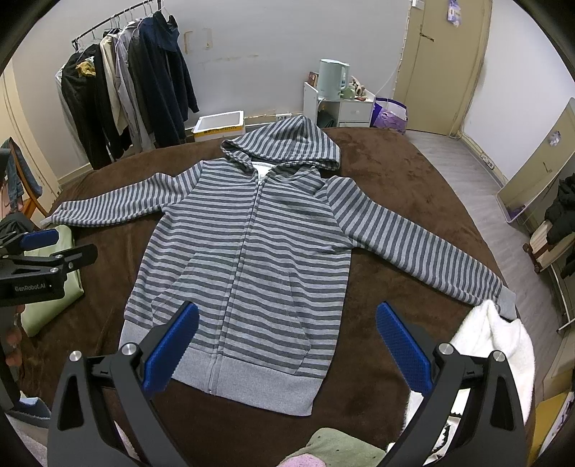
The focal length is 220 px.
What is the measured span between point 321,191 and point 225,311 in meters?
0.336

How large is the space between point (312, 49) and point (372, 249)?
141.0 centimetres

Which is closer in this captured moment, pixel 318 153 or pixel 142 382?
pixel 142 382

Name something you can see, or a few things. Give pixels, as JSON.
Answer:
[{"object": "white fleecy garment", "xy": [492, 345]}]

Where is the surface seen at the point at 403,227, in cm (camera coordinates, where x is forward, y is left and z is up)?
(46.2, -27.2, 2.7)

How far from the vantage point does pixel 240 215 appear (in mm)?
472

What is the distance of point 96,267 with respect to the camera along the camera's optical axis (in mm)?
387

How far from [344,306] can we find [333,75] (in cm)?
126.2

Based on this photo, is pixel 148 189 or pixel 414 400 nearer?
pixel 414 400

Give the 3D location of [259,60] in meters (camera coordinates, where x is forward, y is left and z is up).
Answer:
(1.067, 0.171, 1.145)

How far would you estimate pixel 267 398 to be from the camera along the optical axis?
0.920 feet

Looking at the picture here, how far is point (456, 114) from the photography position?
1.525m

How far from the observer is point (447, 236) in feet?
1.486

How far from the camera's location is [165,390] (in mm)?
273

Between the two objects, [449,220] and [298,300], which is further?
[449,220]

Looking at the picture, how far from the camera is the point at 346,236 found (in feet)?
1.452

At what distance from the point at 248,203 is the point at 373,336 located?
14.86 inches

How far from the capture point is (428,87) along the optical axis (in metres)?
1.298
